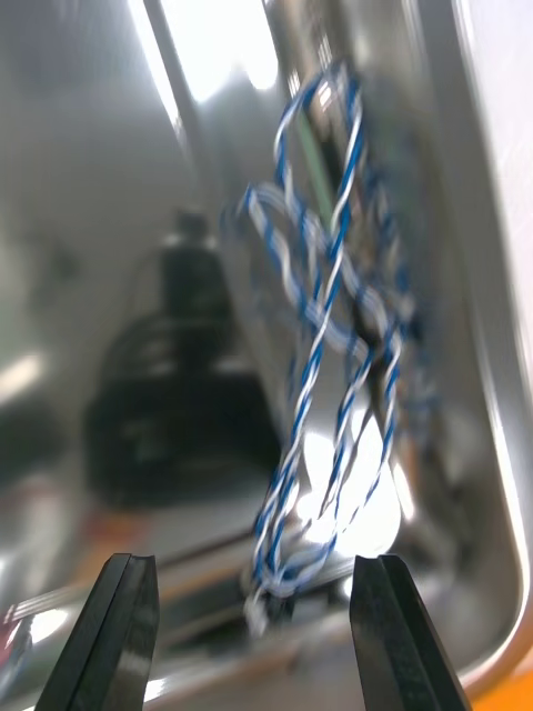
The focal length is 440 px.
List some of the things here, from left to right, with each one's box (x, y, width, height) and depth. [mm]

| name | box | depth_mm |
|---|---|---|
| shiny metal tray | [0, 0, 533, 710] | 107 |
| blue and white wire | [242, 189, 126, 406] | 130 |
| blue and white wire | [254, 99, 107, 495] | 129 |
| blue and white wire | [272, 80, 100, 489] | 115 |
| blue and white wire | [274, 78, 128, 397] | 121 |

